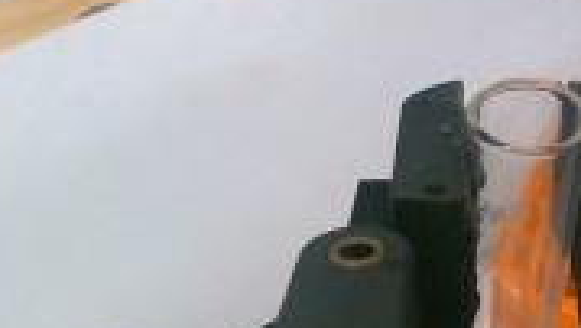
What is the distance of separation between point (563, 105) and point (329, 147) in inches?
11.85

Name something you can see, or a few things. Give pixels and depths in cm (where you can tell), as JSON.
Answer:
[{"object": "clear glass test tube", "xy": [514, 280]}, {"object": "white bench", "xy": [131, 118], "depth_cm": 41.8}]

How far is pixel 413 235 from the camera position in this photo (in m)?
0.079

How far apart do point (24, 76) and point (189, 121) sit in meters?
0.113

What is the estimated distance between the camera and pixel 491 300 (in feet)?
0.299

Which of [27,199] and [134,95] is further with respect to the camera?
[134,95]

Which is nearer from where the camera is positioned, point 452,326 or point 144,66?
point 452,326

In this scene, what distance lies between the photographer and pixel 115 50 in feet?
1.551

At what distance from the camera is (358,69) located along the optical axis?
44.3 cm

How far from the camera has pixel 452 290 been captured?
81 millimetres

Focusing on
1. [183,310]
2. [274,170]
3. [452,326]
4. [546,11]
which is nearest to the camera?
[452,326]

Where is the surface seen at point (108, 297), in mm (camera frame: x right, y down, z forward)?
(-73, 56, 321)

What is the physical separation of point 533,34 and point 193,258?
283 mm

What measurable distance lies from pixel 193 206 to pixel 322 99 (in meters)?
0.107

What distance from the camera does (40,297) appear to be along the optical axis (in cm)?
32.4

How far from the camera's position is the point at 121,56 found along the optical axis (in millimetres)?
468

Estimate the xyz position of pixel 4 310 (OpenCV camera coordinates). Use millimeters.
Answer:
(-113, 59, 321)

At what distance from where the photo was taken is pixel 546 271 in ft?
0.287
